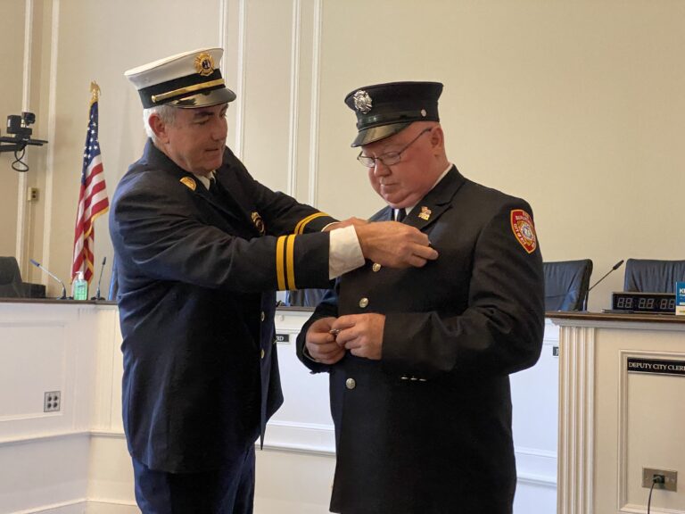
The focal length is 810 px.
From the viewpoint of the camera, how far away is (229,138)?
6.79m

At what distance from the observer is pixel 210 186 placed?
1.92 meters

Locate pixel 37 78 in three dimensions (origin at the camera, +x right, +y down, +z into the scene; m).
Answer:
(-2.88, -1.69, 7.64)

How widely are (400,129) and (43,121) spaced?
6.79m

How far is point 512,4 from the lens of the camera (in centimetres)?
582

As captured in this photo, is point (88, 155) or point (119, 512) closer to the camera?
point (119, 512)

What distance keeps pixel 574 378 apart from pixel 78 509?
2.78 metres

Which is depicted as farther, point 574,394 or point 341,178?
point 341,178

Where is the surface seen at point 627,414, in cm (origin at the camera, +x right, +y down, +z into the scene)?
(91, 50, 259)

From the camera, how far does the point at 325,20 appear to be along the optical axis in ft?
21.3

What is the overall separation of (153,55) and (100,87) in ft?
2.14

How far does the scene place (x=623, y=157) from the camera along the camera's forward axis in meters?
5.45

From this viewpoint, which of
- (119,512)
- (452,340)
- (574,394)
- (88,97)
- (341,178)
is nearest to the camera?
(452,340)

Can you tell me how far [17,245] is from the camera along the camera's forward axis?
7.48 meters

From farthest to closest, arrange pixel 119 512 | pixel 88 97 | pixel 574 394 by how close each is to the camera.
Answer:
pixel 88 97 > pixel 119 512 > pixel 574 394

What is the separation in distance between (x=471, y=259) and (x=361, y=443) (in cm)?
43

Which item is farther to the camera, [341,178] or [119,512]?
[341,178]

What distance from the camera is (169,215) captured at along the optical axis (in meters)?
1.73

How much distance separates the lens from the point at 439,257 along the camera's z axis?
1576 mm

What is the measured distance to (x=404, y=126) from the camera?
5.39 feet

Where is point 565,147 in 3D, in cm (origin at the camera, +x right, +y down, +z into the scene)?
(154, -76, 563)

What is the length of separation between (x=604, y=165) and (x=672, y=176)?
0.44m

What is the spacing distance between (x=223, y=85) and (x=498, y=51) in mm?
4318
